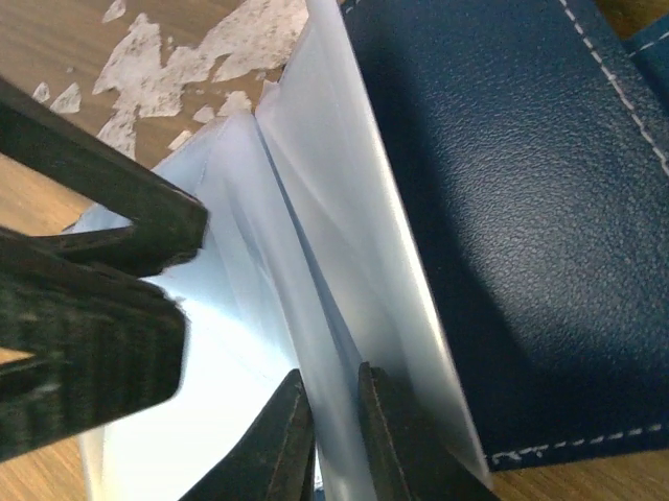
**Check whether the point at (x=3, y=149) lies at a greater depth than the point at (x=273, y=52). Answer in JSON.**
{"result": false}

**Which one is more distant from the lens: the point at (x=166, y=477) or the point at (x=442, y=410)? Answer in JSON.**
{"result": "point at (x=166, y=477)"}

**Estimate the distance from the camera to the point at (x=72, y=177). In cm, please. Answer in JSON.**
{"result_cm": 7.9}

